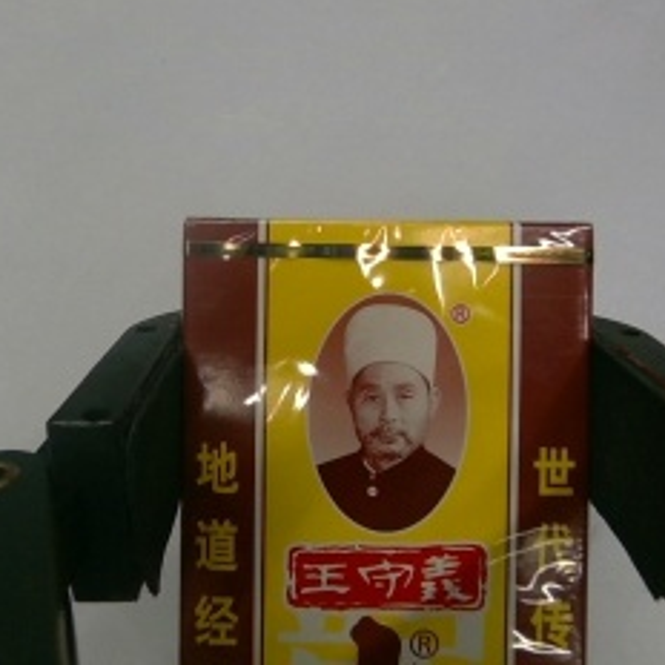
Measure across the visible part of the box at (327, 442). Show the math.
Physical size ≈ 5.3 cm
Edges: (188, 441), (586, 445)
Apparent size = sqrt((586 - 188)^2 + (445 - 441)^2) = 398 px
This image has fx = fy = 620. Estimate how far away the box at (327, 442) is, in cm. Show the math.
Depth = focal length * physical size / apparent size = 620 * 5.3 / 398 = 8.3 cm
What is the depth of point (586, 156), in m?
0.19
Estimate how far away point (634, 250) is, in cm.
17.3
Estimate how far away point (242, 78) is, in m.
0.21
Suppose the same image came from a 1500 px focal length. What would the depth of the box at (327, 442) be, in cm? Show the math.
Depth = focal length * physical size / apparent size = 1500 * 5.3 / 398 = 20.0 cm
